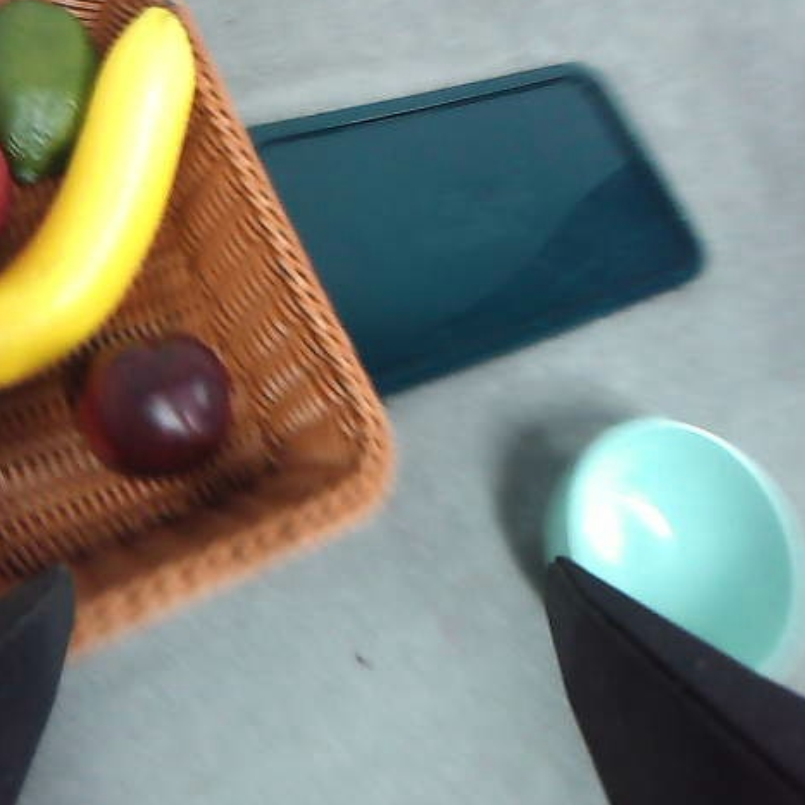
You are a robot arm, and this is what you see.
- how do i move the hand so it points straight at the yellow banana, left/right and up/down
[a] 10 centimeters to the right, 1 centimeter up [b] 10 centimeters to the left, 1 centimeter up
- [b] 10 centimeters to the left, 1 centimeter up
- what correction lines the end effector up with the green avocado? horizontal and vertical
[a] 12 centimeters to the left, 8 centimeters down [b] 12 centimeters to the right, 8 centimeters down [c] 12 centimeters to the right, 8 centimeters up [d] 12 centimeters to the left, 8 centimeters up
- [d] 12 centimeters to the left, 8 centimeters up
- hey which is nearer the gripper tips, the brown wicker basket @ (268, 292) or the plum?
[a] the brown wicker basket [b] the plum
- [b] the plum
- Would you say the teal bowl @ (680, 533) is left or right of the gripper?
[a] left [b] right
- [b] right
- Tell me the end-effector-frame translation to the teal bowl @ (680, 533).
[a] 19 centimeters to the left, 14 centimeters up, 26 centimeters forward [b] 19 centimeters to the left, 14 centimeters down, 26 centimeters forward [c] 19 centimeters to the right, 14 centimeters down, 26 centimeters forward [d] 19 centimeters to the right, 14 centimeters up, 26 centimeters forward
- [c] 19 centimeters to the right, 14 centimeters down, 26 centimeters forward
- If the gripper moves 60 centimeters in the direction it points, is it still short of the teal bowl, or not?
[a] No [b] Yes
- [a] No
